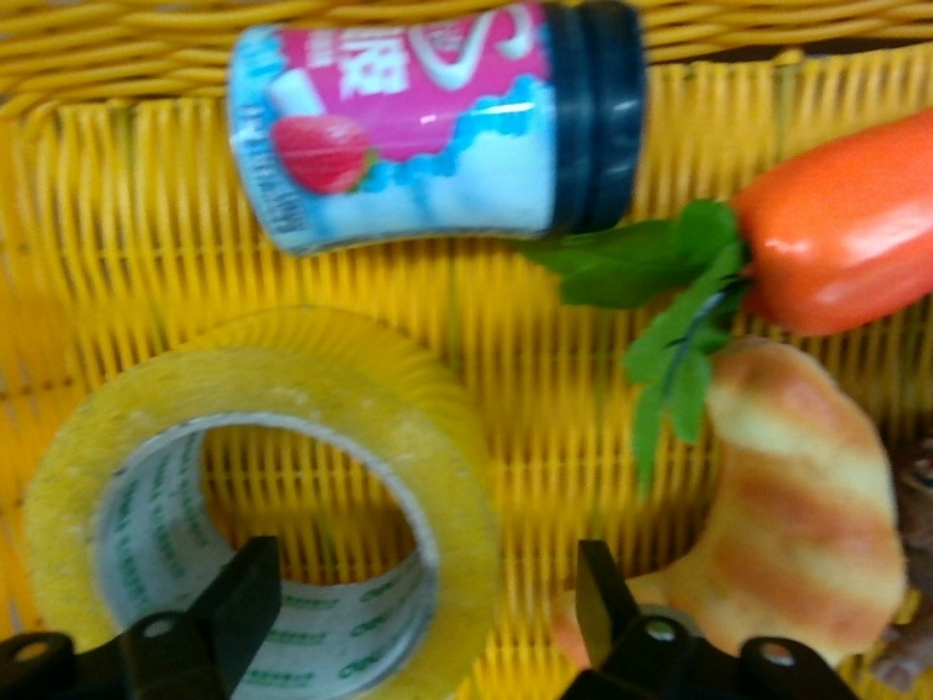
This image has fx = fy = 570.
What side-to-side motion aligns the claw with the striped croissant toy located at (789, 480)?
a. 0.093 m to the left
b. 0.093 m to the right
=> b. 0.093 m to the right
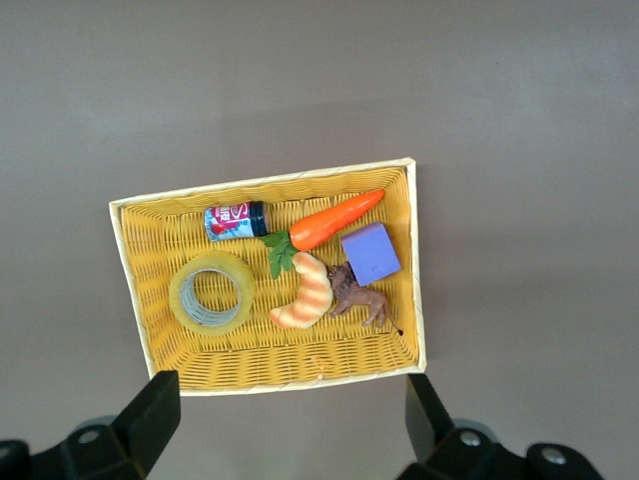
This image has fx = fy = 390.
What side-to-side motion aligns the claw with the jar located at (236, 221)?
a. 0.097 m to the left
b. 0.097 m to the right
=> a. 0.097 m to the left
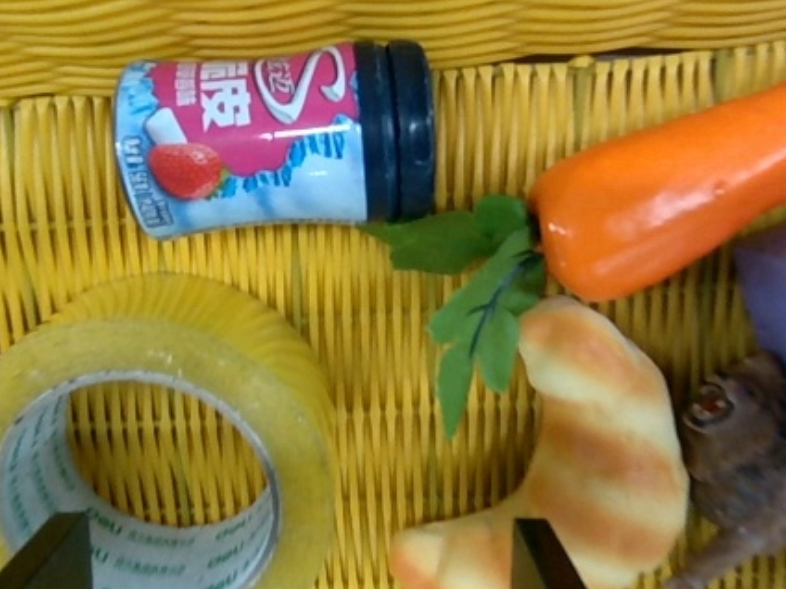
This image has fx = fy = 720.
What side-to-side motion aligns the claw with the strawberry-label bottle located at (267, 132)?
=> 0.010 m to the left
